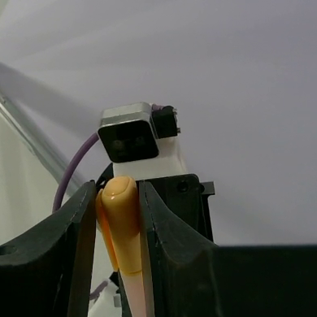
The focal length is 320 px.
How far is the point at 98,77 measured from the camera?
62.4cm

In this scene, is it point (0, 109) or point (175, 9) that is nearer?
point (175, 9)

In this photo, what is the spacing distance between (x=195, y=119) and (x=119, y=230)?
47.5cm

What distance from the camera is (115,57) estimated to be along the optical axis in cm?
59.9

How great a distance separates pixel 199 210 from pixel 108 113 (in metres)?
0.098

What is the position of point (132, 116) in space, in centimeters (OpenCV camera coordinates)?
(-2.0, -3.1, 23.3)

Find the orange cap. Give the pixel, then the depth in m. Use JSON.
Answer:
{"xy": [127, 236], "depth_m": 0.134}

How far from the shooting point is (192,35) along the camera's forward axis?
542 millimetres

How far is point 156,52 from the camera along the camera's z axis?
57.1cm

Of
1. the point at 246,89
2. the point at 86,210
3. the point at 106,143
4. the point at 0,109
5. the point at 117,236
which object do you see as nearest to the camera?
the point at 86,210

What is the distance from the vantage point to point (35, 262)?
0.061m

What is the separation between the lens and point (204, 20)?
0.528 metres

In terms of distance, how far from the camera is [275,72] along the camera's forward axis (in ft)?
1.715

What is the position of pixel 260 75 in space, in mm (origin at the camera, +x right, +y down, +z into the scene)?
(164, -135, 531)

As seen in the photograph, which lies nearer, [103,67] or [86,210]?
[86,210]

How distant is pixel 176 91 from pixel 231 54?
0.113 metres

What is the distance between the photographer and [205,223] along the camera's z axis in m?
0.239

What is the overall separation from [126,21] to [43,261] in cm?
57.3
